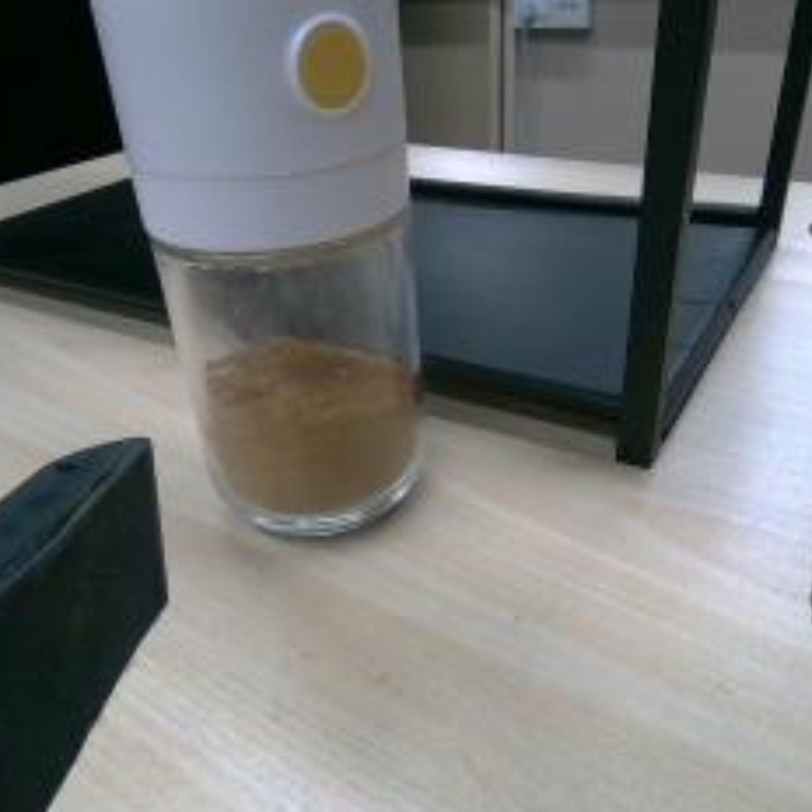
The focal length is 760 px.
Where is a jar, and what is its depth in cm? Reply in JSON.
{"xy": [260, 106], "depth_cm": 15.2}
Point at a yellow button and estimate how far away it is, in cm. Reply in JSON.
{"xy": [330, 54], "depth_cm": 15.1}
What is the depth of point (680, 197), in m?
0.189
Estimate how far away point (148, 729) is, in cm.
16.8
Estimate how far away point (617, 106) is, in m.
1.506
